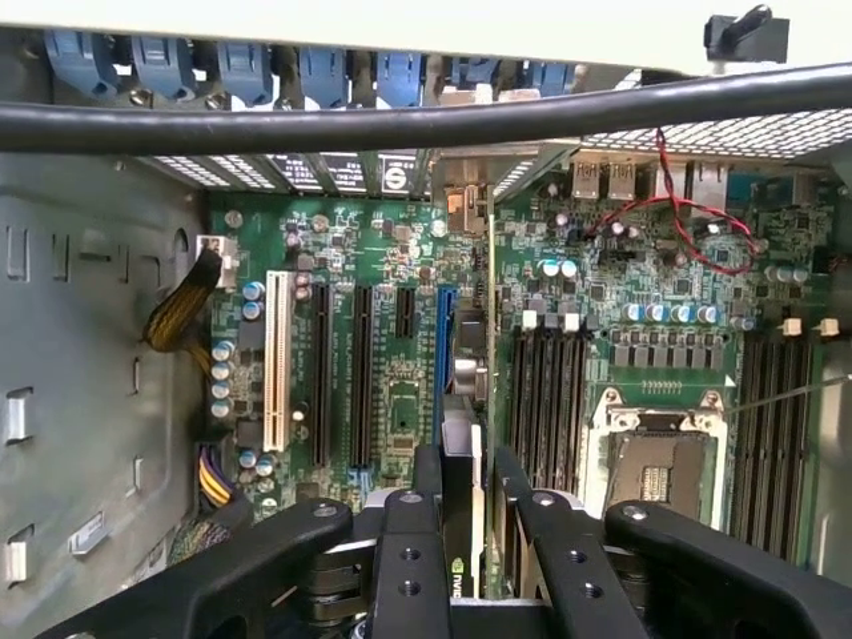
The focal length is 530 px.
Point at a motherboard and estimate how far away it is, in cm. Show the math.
Location: (362, 312)
Endpoints: (210, 332), (813, 368)
Apparent span = √((813 - 210)² + (368 - 332)²) = 604 px
True span ≈ 31.4 cm
Distance from the camera = focal length · true span / apparent span = 530 · 31.4 / 604 = 27.6 cm
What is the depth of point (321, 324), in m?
0.255
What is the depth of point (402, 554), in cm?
8.8
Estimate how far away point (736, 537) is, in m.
0.281
